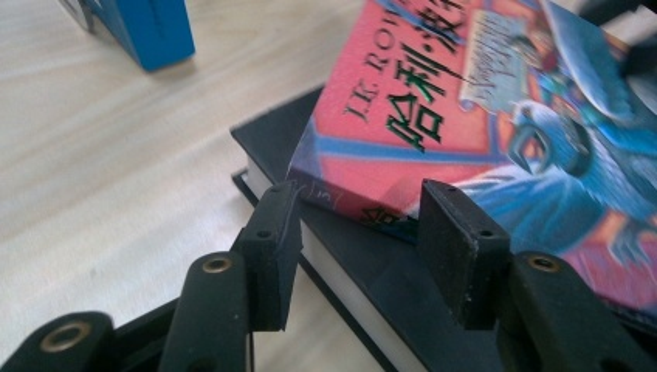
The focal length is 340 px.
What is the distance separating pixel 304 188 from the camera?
0.10 metres

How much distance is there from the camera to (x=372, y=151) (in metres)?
0.11

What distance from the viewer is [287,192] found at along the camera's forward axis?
0.09 meters

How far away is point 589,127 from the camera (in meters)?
0.15

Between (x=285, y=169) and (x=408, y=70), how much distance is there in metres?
0.07

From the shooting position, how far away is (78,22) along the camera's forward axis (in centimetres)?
17.8

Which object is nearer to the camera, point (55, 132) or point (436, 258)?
point (436, 258)

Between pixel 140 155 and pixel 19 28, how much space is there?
3.78 inches

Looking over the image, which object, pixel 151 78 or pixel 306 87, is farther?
pixel 306 87

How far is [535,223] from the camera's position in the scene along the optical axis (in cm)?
12.1

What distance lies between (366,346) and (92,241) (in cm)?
11.7

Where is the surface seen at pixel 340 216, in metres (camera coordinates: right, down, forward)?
(0.004, 0.010, 0.113)

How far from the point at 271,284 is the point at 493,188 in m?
0.09

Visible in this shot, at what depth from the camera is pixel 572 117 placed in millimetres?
154

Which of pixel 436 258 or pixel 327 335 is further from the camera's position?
pixel 327 335

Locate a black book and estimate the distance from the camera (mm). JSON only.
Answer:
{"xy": [364, 268], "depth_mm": 114}

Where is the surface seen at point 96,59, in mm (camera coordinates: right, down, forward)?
(-119, -65, 171)

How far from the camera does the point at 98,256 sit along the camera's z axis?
0.424ft
